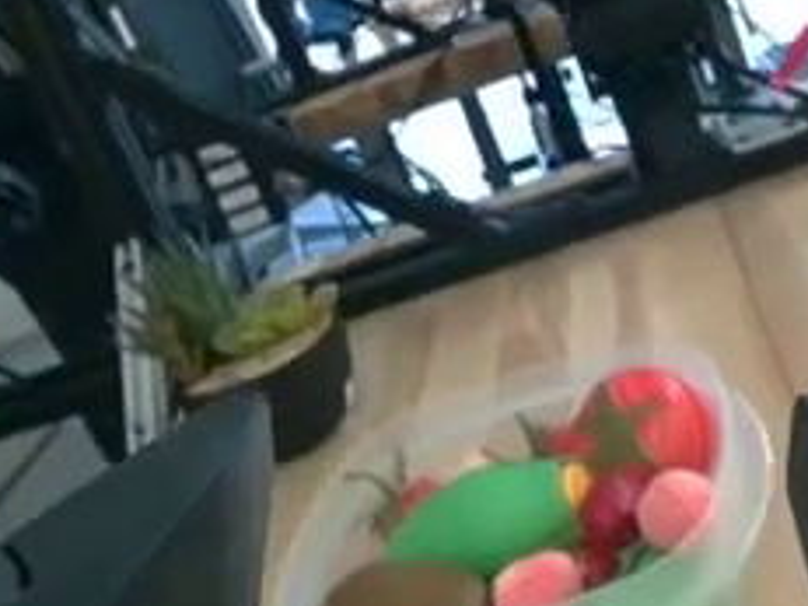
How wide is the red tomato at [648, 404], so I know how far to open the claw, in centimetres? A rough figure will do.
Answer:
5 centimetres
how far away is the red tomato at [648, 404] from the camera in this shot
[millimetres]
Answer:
411 millimetres
